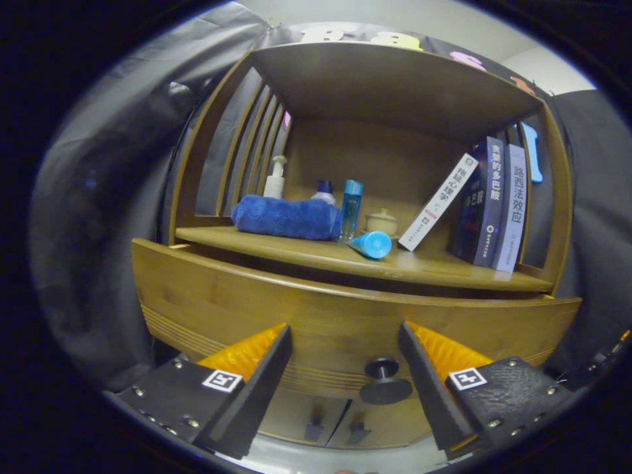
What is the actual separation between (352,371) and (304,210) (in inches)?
9.92

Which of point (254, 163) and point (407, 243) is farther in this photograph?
point (254, 163)

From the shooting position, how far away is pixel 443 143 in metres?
0.48

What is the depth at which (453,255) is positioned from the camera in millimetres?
382

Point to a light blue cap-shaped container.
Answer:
[372,245]

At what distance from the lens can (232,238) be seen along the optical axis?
25.0 cm

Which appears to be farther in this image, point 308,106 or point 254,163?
point 308,106

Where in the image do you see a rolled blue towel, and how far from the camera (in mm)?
(287,217), 309 mm

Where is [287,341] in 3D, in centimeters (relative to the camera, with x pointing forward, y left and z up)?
(12.8, 2.2, -7.9)

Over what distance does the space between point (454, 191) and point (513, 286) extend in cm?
22.7

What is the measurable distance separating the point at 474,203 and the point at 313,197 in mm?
348

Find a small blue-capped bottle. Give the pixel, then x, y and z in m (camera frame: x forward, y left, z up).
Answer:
[323, 191], at (0.491, -0.015, 0.120)

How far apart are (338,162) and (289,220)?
31.2 cm

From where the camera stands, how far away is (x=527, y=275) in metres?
0.21

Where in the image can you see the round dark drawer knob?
(384,380)

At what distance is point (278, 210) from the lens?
0.31 metres

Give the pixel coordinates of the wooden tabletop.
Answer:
(449, 270)

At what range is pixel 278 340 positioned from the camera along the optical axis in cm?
11.6

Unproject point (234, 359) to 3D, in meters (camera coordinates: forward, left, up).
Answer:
(0.090, 0.046, -0.072)

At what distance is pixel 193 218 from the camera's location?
274 millimetres

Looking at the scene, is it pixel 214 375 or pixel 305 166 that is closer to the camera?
pixel 214 375

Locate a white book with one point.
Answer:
[438, 201]

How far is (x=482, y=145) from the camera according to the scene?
28.1 centimetres
